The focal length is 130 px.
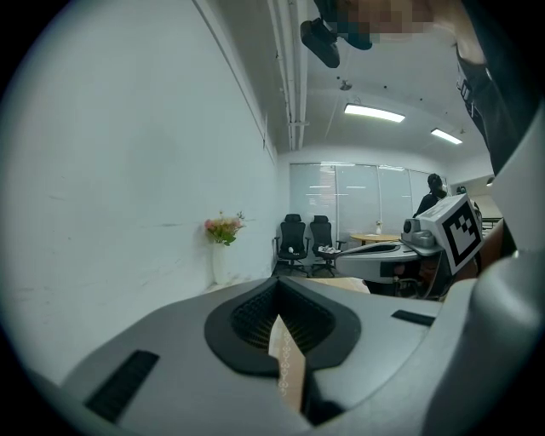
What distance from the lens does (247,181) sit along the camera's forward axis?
1.070m

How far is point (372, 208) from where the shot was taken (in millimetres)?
2390

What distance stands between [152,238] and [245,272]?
853mm

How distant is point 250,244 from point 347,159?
2725 millimetres

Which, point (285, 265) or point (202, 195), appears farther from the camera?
point (285, 265)

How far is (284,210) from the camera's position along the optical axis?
2.685 metres

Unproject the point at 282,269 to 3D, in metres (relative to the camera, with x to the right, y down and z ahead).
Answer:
(0.214, 1.051, 2.470)

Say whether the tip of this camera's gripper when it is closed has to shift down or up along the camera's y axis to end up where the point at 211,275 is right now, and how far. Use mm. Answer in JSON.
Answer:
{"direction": "down", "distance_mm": 244}

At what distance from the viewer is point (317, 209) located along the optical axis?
262.1 centimetres

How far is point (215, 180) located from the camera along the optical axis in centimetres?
62.7

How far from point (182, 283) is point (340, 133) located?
3.567m

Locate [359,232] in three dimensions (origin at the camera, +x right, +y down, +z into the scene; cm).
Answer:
(189.8, 31.8, 244.6)

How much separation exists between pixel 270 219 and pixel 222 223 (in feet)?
4.953

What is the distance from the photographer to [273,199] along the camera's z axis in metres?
2.283

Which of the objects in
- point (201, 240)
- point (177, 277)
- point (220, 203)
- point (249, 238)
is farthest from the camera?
point (249, 238)

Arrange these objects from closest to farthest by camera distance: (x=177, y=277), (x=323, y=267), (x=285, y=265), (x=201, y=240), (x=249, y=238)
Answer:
(x=177, y=277) < (x=201, y=240) < (x=249, y=238) < (x=323, y=267) < (x=285, y=265)

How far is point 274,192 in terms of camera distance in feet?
7.775

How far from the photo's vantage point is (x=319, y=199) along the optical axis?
2.609 m

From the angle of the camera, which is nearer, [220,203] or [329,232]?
[220,203]

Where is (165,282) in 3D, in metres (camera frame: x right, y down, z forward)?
(-0.357, 0.220, 0.333)

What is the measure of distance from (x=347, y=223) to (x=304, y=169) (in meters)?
1.500

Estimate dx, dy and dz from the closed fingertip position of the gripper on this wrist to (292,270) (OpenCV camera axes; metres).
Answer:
(0.399, 0.982, 2.271)

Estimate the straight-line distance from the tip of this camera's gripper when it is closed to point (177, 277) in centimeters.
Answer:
48.0

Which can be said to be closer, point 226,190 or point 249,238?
point 226,190

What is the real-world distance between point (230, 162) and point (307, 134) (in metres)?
2.598

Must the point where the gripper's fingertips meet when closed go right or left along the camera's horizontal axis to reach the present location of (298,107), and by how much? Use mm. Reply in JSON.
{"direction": "right", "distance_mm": 377}

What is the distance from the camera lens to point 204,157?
0.530 meters
